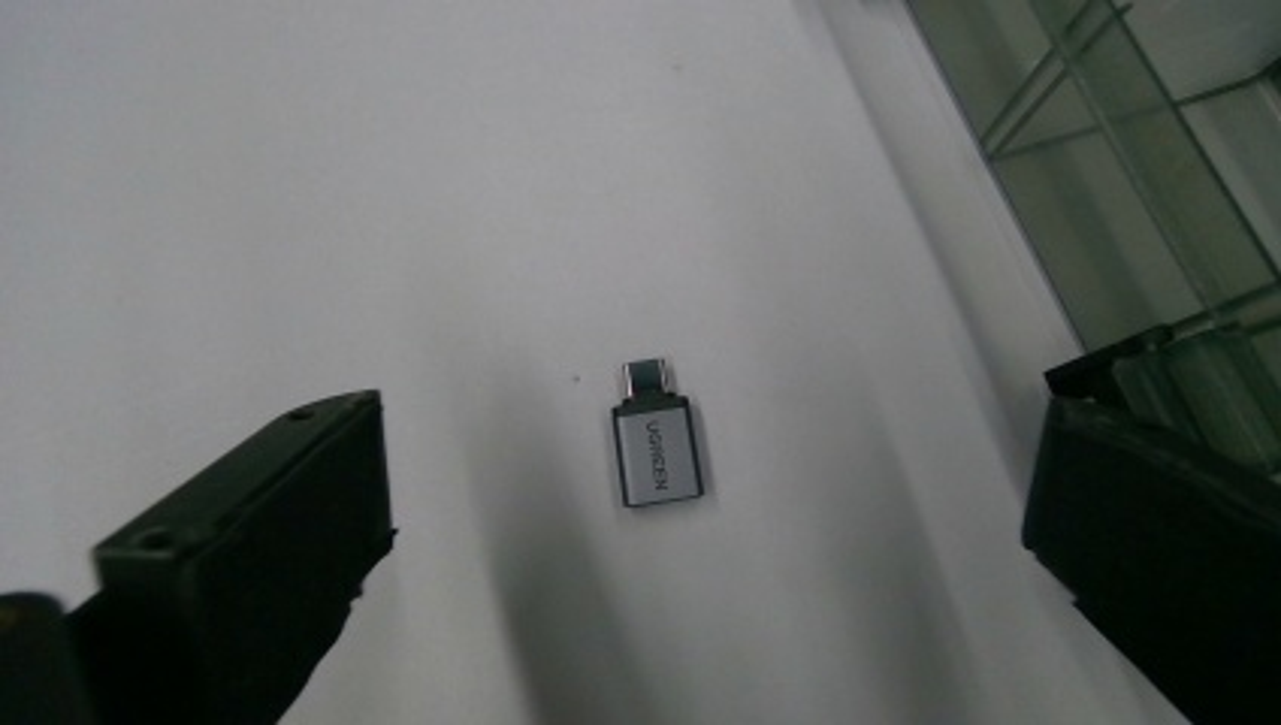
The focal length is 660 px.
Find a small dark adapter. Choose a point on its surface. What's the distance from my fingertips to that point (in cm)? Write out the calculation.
Where the fingertips would meet: pixel (691, 400), depth ≈ 11.2 cm
Small dark adapter: pixel (660, 475), depth ≈ 11.7 cm
Ahead = object depth - fingertip depth = 11.7 - 11.2 = 0.5 cm
Right of the fingertips ≈ -0.5 cm
Down from the fingertips ≈ 1.4 cm
Distance = sqrt(ahead^2 + right^2 + down^2) = sqrt(0.5^2 + (-0.5)^2 + 1.4^2) = 1.6 cm
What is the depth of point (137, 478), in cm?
12.7
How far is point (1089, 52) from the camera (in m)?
0.099
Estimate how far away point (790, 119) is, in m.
0.141
